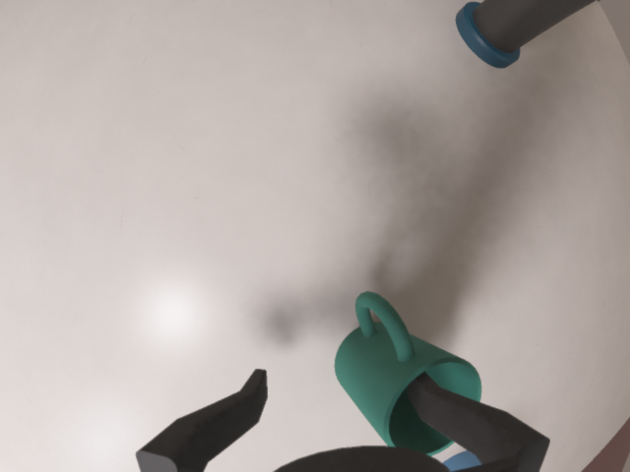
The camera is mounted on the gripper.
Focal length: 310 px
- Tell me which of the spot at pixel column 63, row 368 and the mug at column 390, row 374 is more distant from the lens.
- The spot at pixel column 63, row 368
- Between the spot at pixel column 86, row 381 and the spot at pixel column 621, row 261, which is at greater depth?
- The spot at pixel column 621, row 261
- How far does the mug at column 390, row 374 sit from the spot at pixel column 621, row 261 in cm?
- About 50.4 cm
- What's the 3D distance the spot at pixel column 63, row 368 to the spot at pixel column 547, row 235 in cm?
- About 49.3 cm
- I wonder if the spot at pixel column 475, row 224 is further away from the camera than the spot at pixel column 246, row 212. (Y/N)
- Y
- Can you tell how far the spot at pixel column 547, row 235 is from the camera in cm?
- About 28.5 cm
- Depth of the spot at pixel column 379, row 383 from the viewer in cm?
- About 15.4 cm
